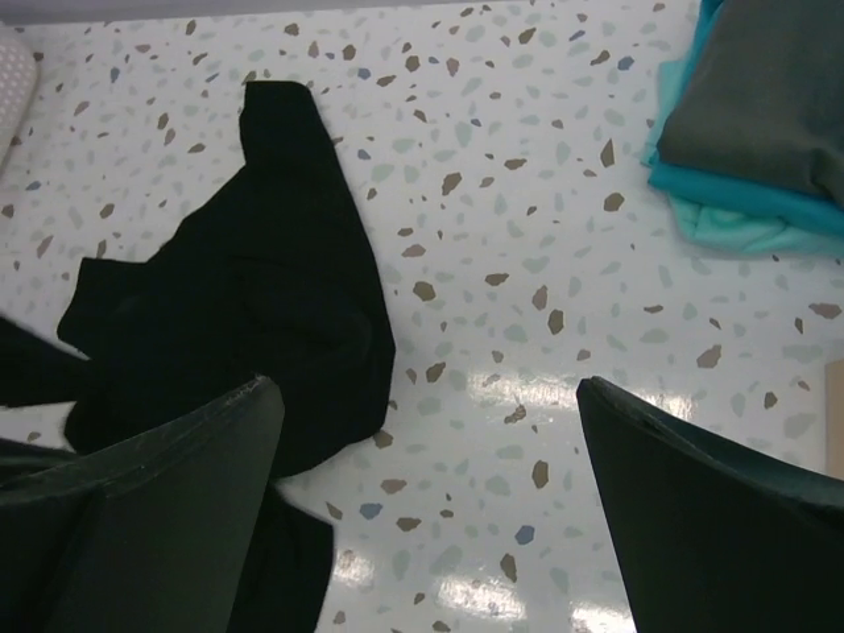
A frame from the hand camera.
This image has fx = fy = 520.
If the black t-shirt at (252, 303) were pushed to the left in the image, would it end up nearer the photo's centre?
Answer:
No.
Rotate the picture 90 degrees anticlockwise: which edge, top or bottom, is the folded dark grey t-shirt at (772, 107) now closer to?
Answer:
Top.
